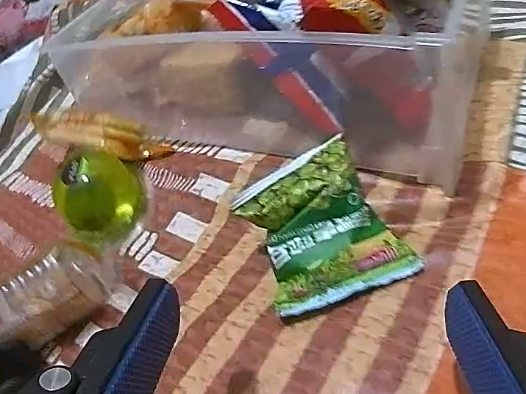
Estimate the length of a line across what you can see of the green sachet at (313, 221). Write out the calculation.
Actual size ≈ 5.8 cm
Edges: (284, 167), (353, 294)
Size in the image = sqrt((353 - 284)^2 + (294 - 167)^2) = 145 px
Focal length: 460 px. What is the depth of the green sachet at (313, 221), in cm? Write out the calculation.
Depth = focal length * actual size / size in the image = 460 * 5.8 / 145 = 18.4 cm
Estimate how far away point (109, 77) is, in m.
0.239
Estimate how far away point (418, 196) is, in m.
0.198
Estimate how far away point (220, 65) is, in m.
0.196
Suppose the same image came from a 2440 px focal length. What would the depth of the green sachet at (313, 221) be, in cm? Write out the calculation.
Depth = focal length * actual size / size in the image = 2440 * 5.8 / 145 = 97.6 cm
